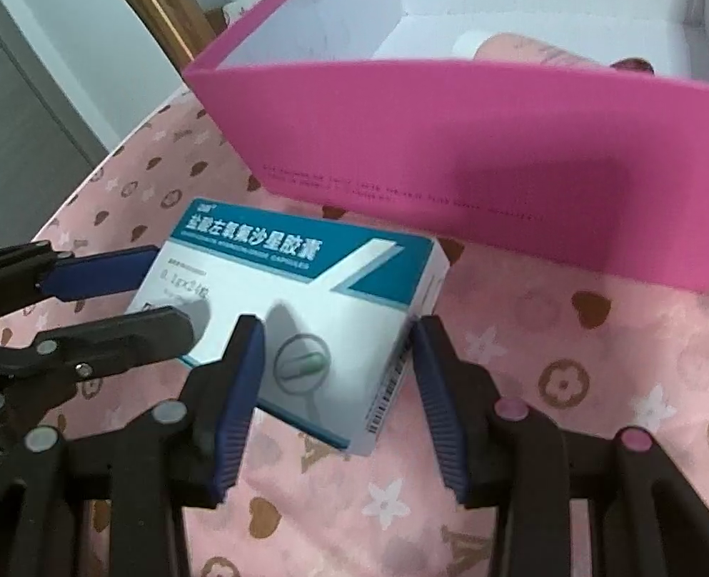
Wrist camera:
Question: Depth reading at the spot at (185, 345), in inches?
Answer: Looks like 5 inches.

Question: Depth reading at the spot at (265, 451), in inches?
Answer: Looks like 7 inches.

Question: Depth reading at the spot at (657, 260), in inches?
Answer: Looks like 6 inches.

